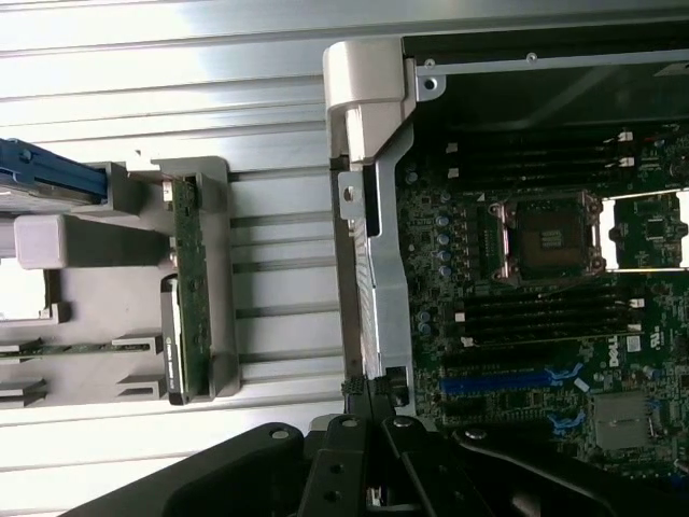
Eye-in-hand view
Find the depth of the surface at (92,471). Use centimetres. A rough figure will do.
~37 cm
Seen from the camera, which is farther off, the surface at (548,430) or the surface at (637,55)?
the surface at (548,430)
The surface at (637,55) from the surface at (169,208), distance? Use centimetres. A rough figure will do.
~31 cm
which is nearer, the surface at (598,92) or the surface at (407,171)
the surface at (598,92)
Give the depth of the surface at (169,208) relative to the camera. Use centimetres. A rough figure will do.
~32 cm
Distance, the surface at (92,471) to the surface at (548,430)? Use centimetres. A rough figure will do.
~40 cm
I'd like the distance from the camera to the surface at (48,84). Use centimetres. A rough figure will do.
~36 cm
